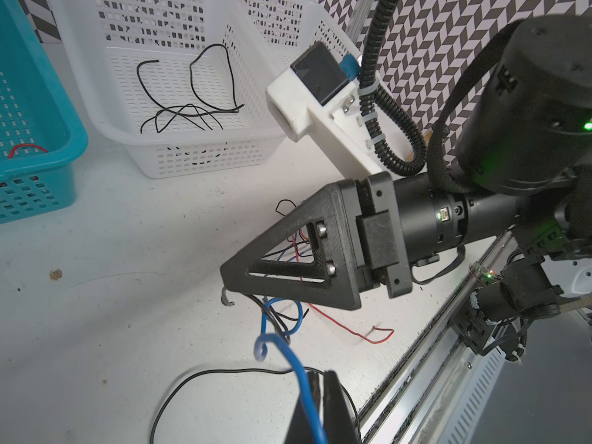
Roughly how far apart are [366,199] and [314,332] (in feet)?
0.861

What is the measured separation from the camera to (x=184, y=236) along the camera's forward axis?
1.185ft

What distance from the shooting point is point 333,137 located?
156 mm

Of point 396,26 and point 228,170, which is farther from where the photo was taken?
point 396,26

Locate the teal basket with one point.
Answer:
[9,200]

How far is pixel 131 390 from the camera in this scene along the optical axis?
0.254 metres

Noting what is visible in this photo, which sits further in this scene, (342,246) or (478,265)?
(478,265)

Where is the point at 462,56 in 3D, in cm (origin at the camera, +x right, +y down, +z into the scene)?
(40.6, -37.4, 60.5)

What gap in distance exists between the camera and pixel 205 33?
55.6cm

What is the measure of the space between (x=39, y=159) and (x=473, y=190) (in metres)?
0.354

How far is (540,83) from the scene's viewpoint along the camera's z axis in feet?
0.328

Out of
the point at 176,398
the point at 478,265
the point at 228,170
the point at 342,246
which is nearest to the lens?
the point at 342,246

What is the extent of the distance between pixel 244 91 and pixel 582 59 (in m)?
0.479

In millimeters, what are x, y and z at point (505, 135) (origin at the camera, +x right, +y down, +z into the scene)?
(103, -40, 118)

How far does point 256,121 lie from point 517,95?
424 millimetres

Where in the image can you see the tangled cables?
(279, 313)

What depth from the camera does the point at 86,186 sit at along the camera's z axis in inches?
14.06

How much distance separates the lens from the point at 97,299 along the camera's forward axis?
0.290 meters

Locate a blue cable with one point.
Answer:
[296, 369]

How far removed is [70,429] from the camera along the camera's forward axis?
22.7 centimetres
